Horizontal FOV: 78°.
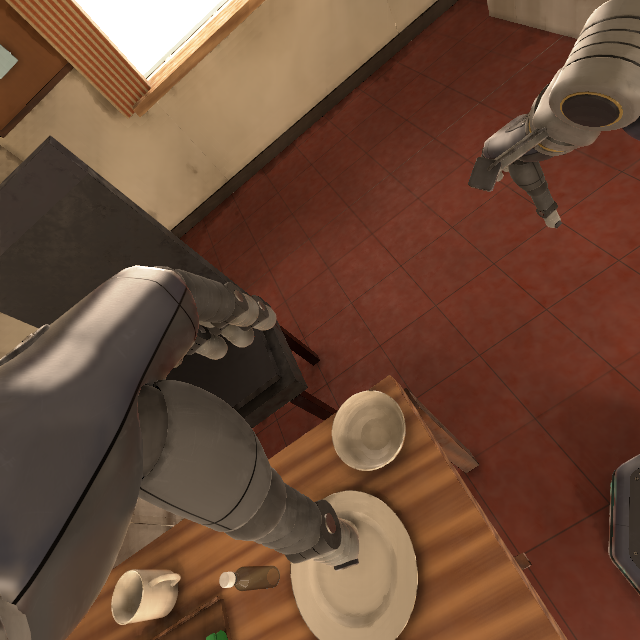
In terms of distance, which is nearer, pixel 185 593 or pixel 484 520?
pixel 484 520

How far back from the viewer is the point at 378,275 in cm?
196.2

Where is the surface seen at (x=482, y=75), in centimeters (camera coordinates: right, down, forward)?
(93.0, -139.9, 225.4)

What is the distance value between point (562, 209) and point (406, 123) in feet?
3.798

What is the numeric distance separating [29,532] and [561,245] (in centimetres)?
184.7

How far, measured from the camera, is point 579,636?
1058 millimetres

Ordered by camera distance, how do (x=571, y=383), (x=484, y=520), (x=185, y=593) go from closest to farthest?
(x=484, y=520) < (x=185, y=593) < (x=571, y=383)

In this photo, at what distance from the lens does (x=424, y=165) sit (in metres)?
2.154

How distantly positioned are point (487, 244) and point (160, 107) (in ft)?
7.079

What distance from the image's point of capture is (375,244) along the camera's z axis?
2.067 m

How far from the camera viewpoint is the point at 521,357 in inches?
57.23

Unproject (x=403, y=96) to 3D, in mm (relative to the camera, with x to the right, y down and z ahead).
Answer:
(537, -1436, 2531)

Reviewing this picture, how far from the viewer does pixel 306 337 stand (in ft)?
6.593

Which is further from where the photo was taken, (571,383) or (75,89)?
(75,89)

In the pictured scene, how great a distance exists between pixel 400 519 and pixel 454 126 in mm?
2142

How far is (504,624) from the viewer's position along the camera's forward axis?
561 millimetres

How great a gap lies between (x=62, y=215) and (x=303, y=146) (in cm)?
214.3

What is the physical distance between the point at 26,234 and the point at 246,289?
1436mm

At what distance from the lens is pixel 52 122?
2337 millimetres

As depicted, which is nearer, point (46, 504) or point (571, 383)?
point (46, 504)

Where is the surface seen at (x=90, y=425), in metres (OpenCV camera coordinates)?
(-0.043, 0.020, 0.074)

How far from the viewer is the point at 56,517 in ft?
0.206

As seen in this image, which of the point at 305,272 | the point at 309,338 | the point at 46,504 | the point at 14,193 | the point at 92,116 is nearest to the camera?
the point at 46,504
